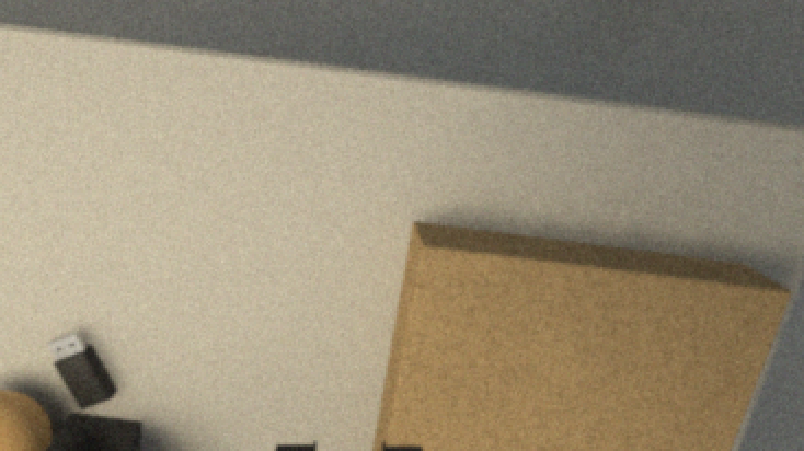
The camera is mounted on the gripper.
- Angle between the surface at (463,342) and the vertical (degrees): 90
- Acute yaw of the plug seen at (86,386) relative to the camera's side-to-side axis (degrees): 71
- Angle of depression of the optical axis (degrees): 72
